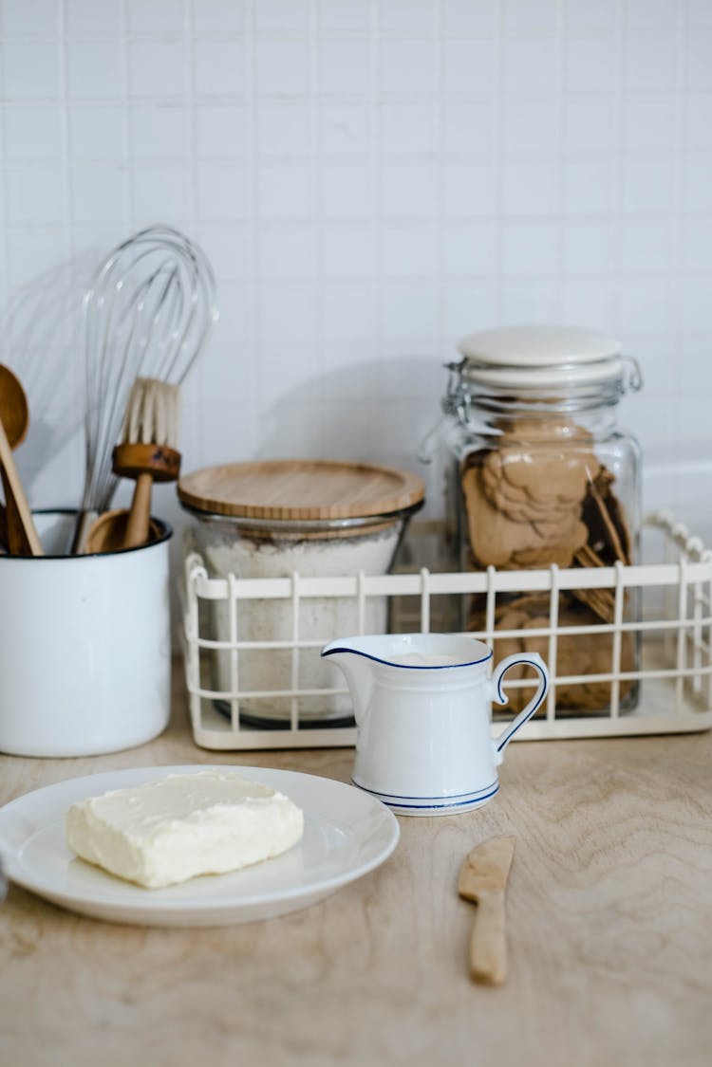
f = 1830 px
Operator: What's the depth of the surface at [80, 275] in this frame, in cm?
Robot: 103.6 cm
Operator: In this photo, does the white ceramic creamer pitcher located at [428, 717] lie less than 100 cm from the point the shot was taken from? True or false?
Robot: true
Operator: Find which of the surface at [154, 809] and the wire whisk located at [139, 341] lies farther from the camera.
Robot: the wire whisk located at [139, 341]
Operator: Using depth, how far is the block of cream cheese located at [183, 827] from the wooden jar lid located at [300, 489], in cm?
Robot: 24.8 cm
Operator: Between the wooden jar lid located at [300, 489] and the block of cream cheese located at [183, 827], which is nearer the lens?
Robot: the block of cream cheese
Operator: Give me the range from the camera to the surface at [404, 429]. Use cm.
Robot: 107.2 cm
Operator: I'd like the distance from the camera to the surface at [571, 493]. Use cm.
Robot: 93.8 cm
